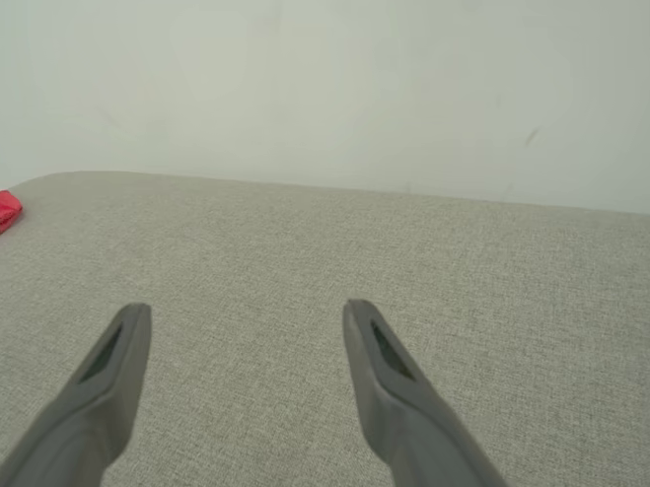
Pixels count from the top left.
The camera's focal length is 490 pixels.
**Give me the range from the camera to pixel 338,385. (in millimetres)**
222 millimeters.

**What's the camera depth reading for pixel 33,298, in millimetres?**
309 millimeters.

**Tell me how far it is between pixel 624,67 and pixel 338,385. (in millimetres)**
407 millimeters.

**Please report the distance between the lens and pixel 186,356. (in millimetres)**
247 millimeters.

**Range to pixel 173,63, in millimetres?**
637 millimeters.

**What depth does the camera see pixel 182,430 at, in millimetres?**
208 millimeters.

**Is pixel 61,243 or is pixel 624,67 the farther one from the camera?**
Pixel 624,67.

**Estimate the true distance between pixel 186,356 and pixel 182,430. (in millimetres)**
48 millimeters.

